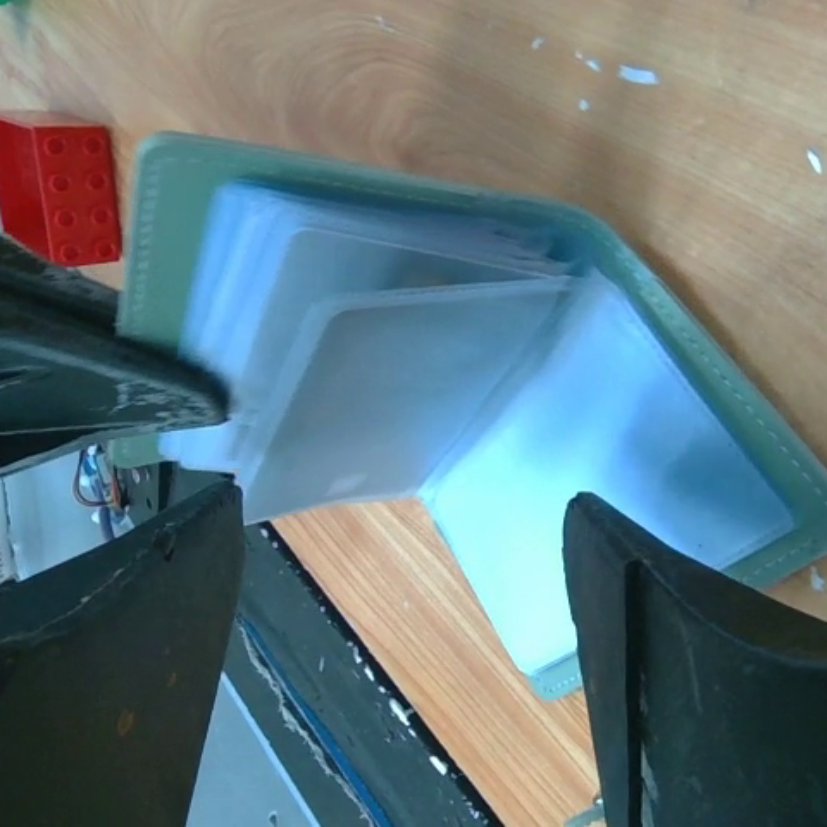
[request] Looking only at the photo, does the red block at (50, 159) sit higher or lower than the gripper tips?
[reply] higher
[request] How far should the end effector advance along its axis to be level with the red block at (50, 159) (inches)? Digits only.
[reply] 8.5
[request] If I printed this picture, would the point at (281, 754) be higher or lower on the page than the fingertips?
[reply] lower
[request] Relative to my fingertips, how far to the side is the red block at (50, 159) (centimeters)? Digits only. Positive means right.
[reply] -16.6
